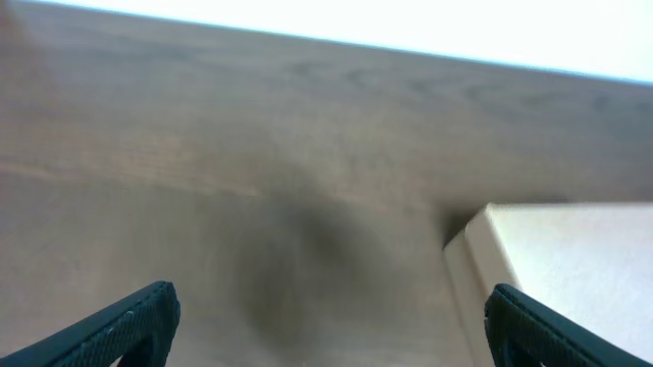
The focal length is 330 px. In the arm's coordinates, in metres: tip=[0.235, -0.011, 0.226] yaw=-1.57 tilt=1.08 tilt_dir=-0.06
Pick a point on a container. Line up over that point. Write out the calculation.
Container: at (571, 266)
Where the gripper would land: below the picture
Offset right in the picture ≈ 0.216 m
Offset up in the picture ≈ 0.075 m
Picture right, in the arm's axes = (cos(yaw), sin(yaw)) = (cos(-1.57), sin(-1.57)) = (0.001, -1.000)
Picture up, in the arm's axes = (-sin(yaw), cos(yaw)) = (1.000, 0.001)
Move = offset right × picture right + offset up × picture up = 0.216 × (0.001, -1.000) + 0.075 × (1.000, 0.001) = (0.075, -0.216) m
New position = tip + move = (0.235, -0.011) + (0.075, -0.216) = (0.310, -0.227) m
Distance to move = √(0.075² + (-0.216)²) = 0.229 m
Lined up to begin with (within 0.02 m)? 0.229 ≥ 0.02, so no
